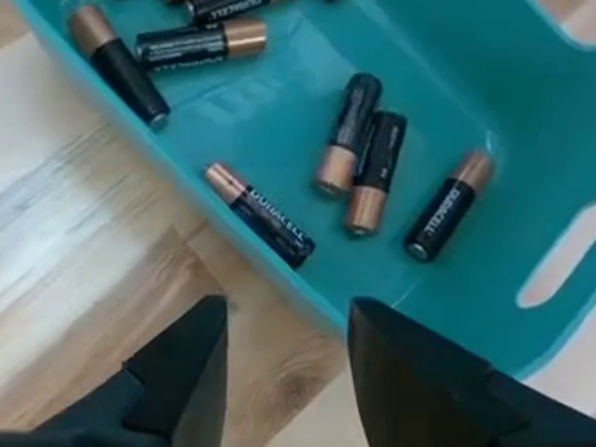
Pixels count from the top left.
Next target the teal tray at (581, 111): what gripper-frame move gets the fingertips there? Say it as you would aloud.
Twelve centimetres to the right, three centimetres up, eleven centimetres forward.

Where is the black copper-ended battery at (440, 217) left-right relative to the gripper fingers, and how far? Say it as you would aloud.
Seven centimetres to the right.

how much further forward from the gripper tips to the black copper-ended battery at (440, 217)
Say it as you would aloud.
Eleven centimetres.

